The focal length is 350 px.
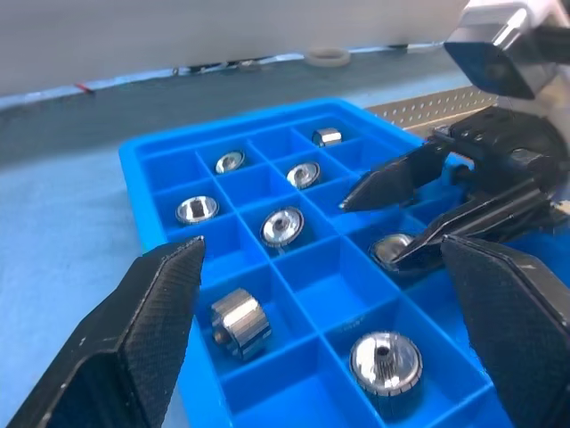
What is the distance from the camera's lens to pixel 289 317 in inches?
7.94

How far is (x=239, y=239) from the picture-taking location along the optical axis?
0.260 metres

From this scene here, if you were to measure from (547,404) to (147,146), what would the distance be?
317 mm

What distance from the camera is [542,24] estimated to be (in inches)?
5.96

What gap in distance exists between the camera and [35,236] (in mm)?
303

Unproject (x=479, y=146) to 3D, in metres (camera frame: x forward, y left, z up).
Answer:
(0.187, -0.104, 0.037)

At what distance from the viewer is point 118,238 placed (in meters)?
0.293

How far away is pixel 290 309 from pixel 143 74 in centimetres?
58.6

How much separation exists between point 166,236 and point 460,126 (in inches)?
7.32

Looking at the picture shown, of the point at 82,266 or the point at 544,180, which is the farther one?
the point at 82,266

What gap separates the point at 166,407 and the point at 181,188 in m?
0.227

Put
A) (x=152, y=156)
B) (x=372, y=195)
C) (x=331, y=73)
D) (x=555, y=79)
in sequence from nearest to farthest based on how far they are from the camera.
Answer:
(x=555, y=79)
(x=372, y=195)
(x=152, y=156)
(x=331, y=73)

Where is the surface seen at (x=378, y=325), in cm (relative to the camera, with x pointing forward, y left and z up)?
(19.2, -5.0, -6.0)

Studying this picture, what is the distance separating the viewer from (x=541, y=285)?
6.9 cm

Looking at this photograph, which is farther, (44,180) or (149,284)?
(44,180)

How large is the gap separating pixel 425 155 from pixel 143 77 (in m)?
0.575

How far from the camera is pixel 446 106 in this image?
0.469m

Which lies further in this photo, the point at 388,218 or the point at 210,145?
the point at 210,145

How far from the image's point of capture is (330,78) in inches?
24.66

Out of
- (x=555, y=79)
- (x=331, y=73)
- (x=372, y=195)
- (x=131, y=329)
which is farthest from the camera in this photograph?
(x=331, y=73)

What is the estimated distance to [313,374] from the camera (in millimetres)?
185

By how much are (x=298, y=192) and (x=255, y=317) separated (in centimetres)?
11.6

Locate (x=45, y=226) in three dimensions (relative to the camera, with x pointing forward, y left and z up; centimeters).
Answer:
(31.4, 21.8, -1.0)
